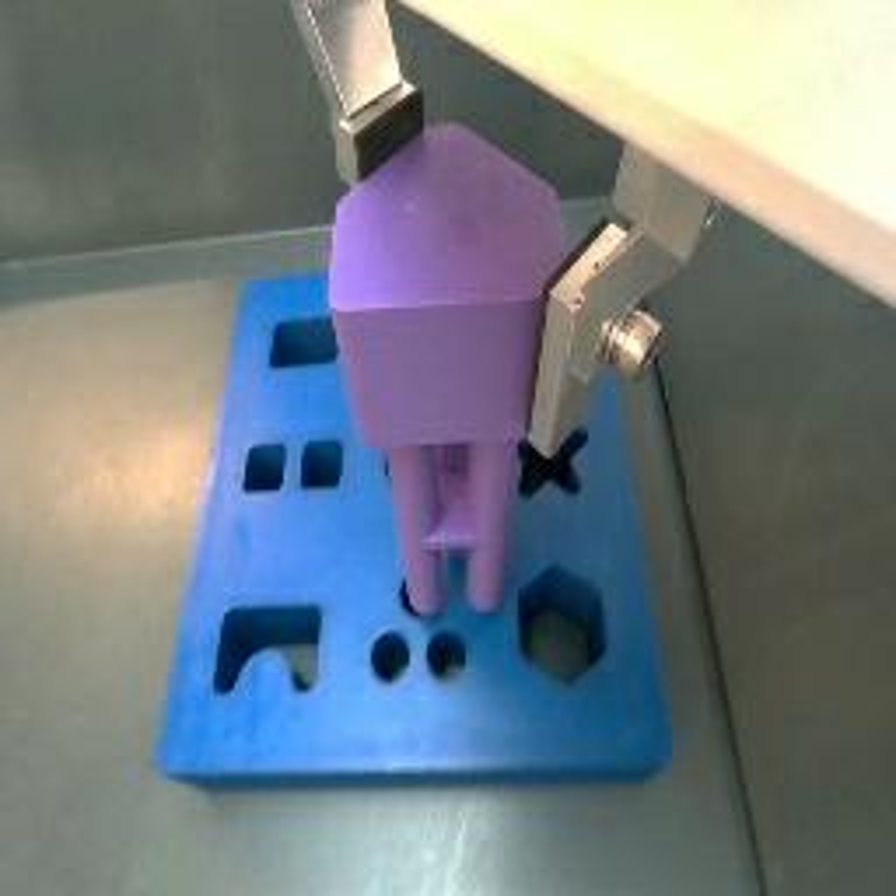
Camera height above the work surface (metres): 0.30
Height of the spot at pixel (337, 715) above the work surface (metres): 0.05
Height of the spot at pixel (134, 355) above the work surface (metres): 0.00
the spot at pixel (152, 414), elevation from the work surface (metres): 0.00
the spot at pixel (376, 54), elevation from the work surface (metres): 0.23
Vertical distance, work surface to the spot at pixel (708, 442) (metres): 0.02
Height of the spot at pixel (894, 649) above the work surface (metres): 0.06
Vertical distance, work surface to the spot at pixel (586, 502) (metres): 0.05
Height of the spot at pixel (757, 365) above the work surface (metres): 0.05
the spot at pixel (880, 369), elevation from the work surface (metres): 0.09
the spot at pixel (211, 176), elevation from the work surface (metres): 0.04
